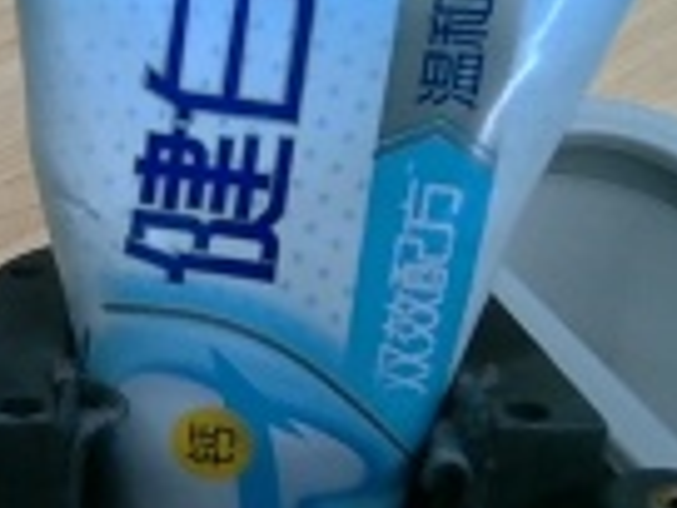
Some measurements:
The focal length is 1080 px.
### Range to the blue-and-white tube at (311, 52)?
8 centimetres

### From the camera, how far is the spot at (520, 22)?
8 centimetres

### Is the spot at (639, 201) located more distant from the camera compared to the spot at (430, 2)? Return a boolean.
True

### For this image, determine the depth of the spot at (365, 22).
8 centimetres

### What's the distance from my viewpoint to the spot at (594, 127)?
14 centimetres

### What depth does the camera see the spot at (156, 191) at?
8 centimetres

